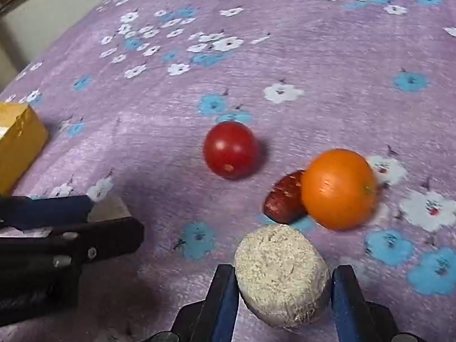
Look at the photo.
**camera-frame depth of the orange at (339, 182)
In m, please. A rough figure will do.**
0.14

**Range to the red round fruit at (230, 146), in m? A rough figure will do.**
0.18

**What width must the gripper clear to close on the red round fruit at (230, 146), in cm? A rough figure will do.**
3

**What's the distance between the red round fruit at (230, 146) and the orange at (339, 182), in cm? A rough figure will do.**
6

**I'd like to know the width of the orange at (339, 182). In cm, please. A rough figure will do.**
3

